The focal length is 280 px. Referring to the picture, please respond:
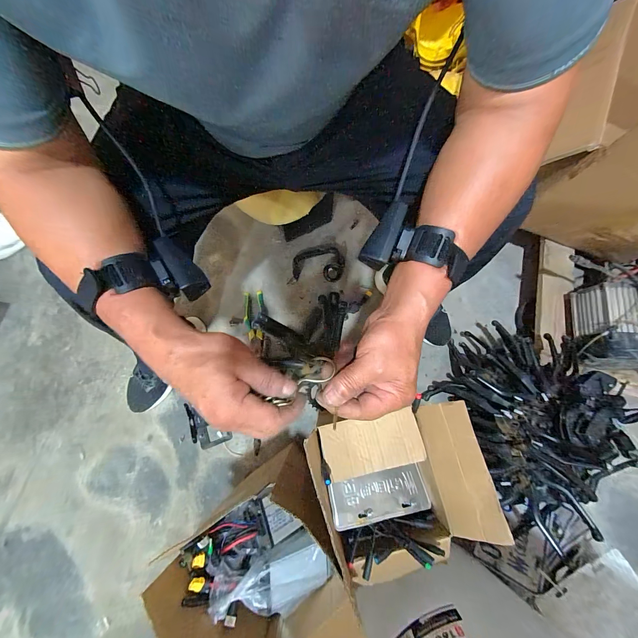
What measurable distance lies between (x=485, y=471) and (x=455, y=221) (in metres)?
0.330

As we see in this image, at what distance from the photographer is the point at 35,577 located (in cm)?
64.1

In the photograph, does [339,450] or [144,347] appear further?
[339,450]

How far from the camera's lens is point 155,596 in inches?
13.12

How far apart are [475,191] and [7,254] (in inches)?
47.76

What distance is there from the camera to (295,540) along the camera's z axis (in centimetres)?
44.7

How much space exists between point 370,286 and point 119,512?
0.840 meters

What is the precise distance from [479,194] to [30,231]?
39.8 centimetres

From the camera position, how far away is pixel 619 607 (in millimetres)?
503

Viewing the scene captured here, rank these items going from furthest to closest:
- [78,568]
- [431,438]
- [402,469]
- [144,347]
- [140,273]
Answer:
[78,568] → [402,469] → [431,438] → [140,273] → [144,347]

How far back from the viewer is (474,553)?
0.583 metres

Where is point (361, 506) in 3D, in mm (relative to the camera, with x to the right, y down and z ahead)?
(62, 275, 410)

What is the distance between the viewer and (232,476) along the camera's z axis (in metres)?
0.671

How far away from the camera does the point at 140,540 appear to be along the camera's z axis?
0.650 metres

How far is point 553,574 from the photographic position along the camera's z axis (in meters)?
0.527

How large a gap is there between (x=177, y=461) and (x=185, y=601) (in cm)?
37.6

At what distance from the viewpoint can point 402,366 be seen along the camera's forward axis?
0.250 meters

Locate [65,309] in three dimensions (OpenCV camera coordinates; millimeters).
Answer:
(-695, -25, 765)

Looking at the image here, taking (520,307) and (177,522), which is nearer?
(177,522)

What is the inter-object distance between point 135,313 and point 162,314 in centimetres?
2.1

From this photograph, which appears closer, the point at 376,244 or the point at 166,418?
the point at 376,244

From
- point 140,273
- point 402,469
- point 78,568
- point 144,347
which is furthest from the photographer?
point 78,568

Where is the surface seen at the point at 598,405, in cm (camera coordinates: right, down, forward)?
(49.8, 15.3, 49.7)
